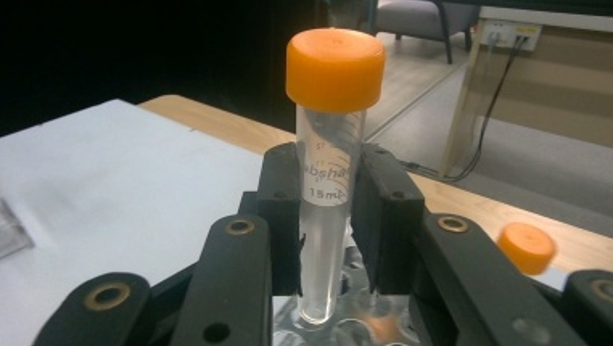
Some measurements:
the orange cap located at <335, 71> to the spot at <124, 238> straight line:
320 mm
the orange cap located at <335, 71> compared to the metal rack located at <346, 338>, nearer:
the orange cap
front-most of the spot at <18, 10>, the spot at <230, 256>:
the spot at <230, 256>
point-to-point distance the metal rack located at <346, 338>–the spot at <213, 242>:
124 mm
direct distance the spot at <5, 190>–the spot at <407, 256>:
467 mm
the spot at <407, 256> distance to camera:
78 mm
